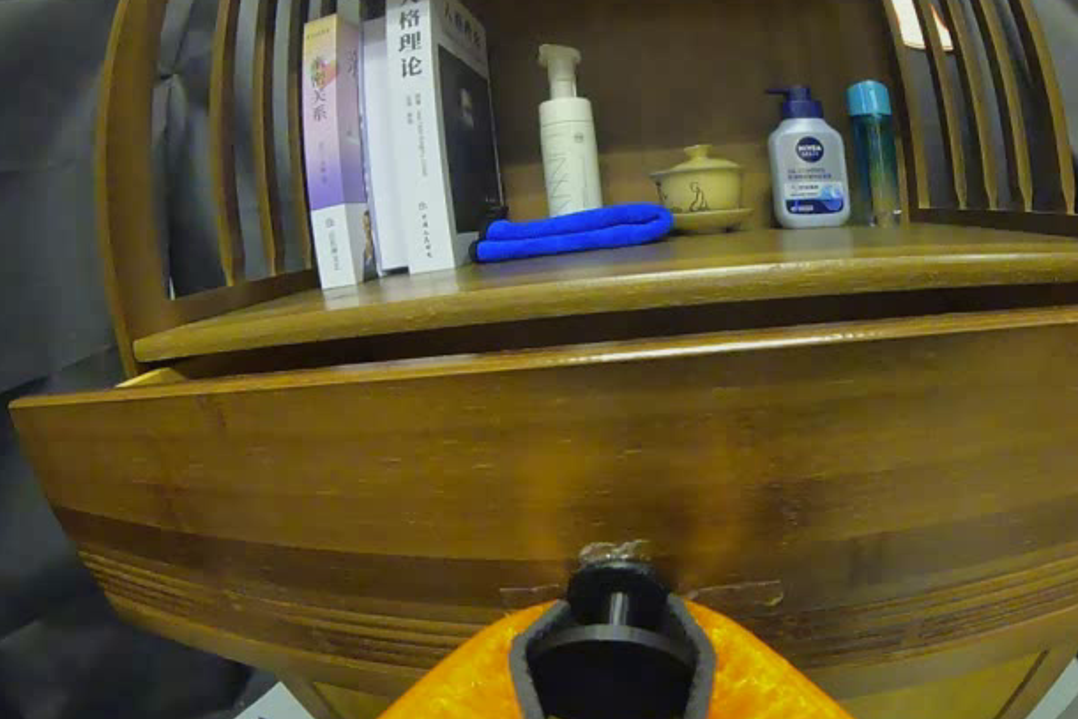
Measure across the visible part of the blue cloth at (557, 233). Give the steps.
Physical span ≈ 13.5 cm
Edges: (476, 243), (673, 219)
Apparent span = sqrt((673 - 476)^2 + (243 - 219)^2) = 198 px
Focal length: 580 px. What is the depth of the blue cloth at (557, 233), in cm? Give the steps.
Distance = focal length * physical span / apparent span = 580 * 13.5 / 198 = 39.5 cm
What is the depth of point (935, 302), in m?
0.201
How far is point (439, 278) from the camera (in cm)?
30.8
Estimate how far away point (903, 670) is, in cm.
15.4
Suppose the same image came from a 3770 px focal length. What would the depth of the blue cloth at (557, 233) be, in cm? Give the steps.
Distance = focal length * physical span / apparent span = 3770 * 13.5 / 198 = 257.0 cm
